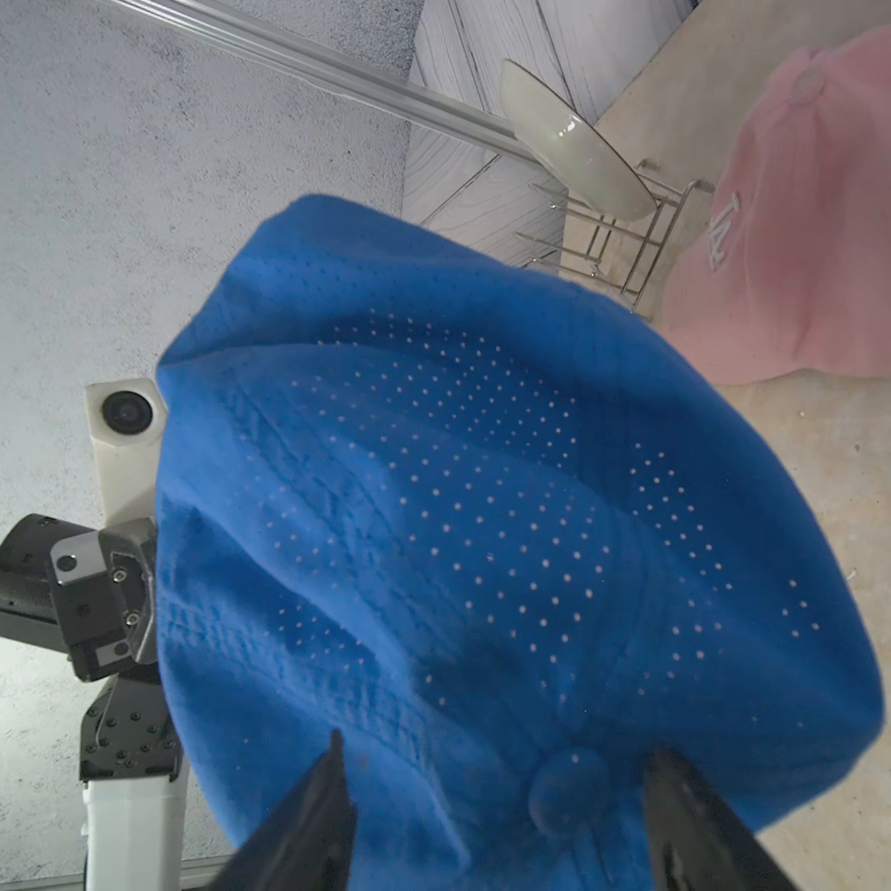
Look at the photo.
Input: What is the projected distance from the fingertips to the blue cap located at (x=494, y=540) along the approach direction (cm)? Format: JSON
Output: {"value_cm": 1.8}
